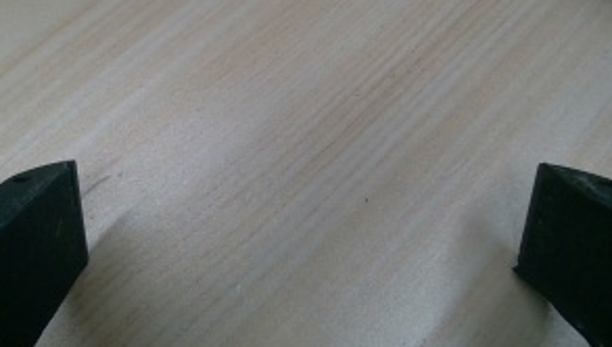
<question>What distance is the spot at 410,335 from the camera at? Tell me briefly.</question>
<answer>Depth: 9.5 centimetres.</answer>
<question>Along the viewing direction, how far away is the spot at 395,143? Tell me briefly.</question>
<answer>Around 11.3 centimetres.</answer>
<question>What depth would a depth sensor at the camera report for the spot at 343,264? Tell me briefly.</question>
<answer>10.0 centimetres from the camera.</answer>
<question>I'm wondering how far the spot at 343,264 is from the spot at 13,168. Tell me briefly.</question>
<answer>About 8.0 centimetres.</answer>
<question>camera to the spot at 147,258 distance pls
Tell me briefly.</question>
<answer>Somewhere near 9.6 centimetres.</answer>
<question>how far away is the spot at 218,193 from the camera in this shot
Answer in a sentence.</question>
<answer>It's about 10.4 centimetres away.</answer>
<question>What's the depth to the spot at 13,168? Answer in a sentence.</question>
<answer>I'd estimate 10.1 centimetres.</answer>
